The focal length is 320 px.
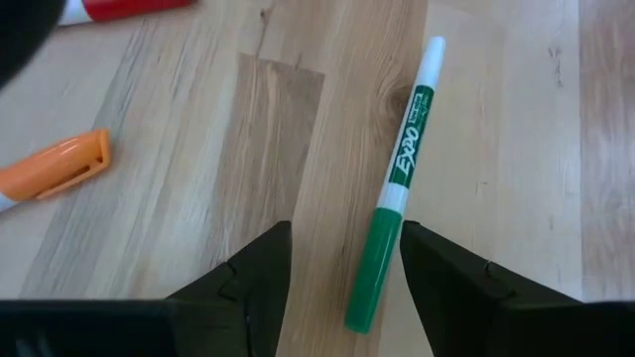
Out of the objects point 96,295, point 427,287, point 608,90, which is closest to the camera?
point 427,287

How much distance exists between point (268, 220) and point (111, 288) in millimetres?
61

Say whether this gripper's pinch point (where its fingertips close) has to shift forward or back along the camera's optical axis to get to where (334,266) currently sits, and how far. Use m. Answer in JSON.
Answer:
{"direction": "forward", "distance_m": 0.019}

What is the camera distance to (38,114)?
0.126m

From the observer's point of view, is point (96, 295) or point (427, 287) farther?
point (96, 295)

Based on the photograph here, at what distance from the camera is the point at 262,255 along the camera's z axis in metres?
0.078

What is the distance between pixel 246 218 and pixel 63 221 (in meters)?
0.067

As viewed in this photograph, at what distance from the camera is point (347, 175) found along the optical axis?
0.138m

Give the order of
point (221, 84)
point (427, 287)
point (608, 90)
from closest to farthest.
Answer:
point (427, 287) → point (221, 84) → point (608, 90)

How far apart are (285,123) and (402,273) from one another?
80 mm

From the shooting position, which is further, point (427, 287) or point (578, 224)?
point (578, 224)

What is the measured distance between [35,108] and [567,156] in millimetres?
237

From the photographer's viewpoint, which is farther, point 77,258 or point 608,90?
point 608,90

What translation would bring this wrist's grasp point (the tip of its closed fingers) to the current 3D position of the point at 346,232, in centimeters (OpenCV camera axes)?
(0.1, 0.2, 2.3)

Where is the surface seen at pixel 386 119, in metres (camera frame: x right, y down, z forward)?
(0.030, -0.028, 0.146)

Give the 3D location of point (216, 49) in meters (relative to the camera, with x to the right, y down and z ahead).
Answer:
(-0.046, -0.060, 0.144)

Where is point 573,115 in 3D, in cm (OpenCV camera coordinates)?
(12.9, -3.4, 16.1)

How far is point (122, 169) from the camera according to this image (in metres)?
0.126

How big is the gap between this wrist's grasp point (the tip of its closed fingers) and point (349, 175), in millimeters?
36

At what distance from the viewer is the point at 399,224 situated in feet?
0.419

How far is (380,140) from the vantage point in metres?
0.144

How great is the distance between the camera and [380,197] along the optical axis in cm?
13.0

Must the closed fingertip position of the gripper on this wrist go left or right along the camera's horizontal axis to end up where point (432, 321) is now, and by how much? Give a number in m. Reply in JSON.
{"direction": "right", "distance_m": 0.020}

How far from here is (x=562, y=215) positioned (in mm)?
147

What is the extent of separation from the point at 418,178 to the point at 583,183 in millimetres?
84

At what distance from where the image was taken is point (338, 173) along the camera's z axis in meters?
0.138

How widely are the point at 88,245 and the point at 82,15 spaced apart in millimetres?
97
